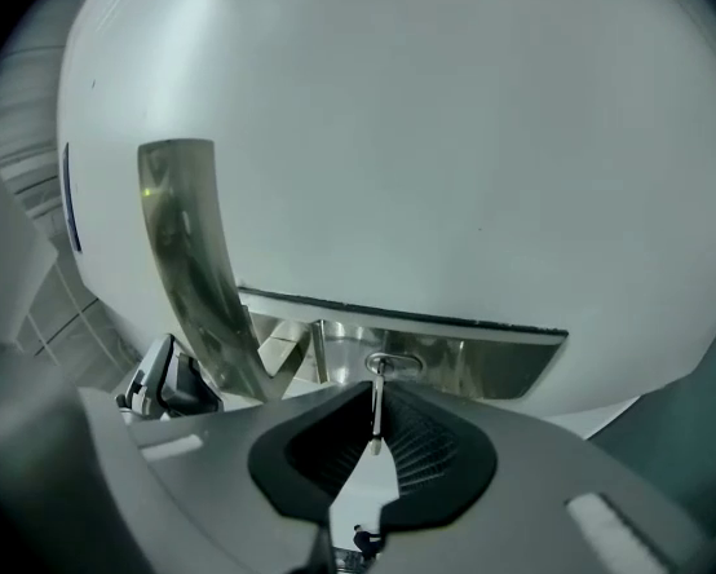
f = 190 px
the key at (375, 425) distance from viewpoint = 9.4 centimetres
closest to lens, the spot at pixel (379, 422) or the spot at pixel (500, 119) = The spot at pixel (500, 119)
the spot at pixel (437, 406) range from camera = 6.9 centimetres
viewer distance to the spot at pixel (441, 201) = 7.9 centimetres
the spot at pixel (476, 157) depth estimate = 6.6 centimetres
